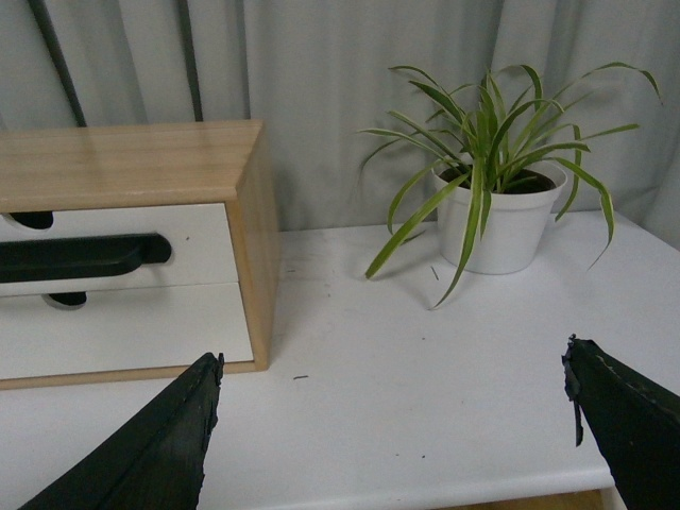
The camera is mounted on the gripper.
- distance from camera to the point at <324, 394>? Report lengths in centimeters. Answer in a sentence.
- Seen from the camera, the point at <324, 394> lies at a depth of 42.5 centimeters.
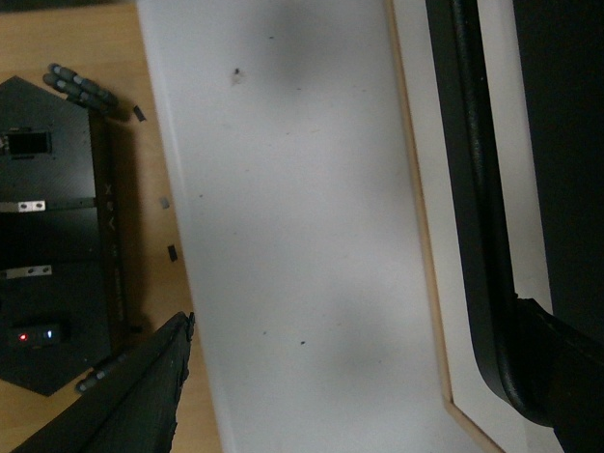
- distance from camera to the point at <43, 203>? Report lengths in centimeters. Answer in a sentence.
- Seen from the camera, the point at <43, 203> lies at a depth of 80.9 centimeters.
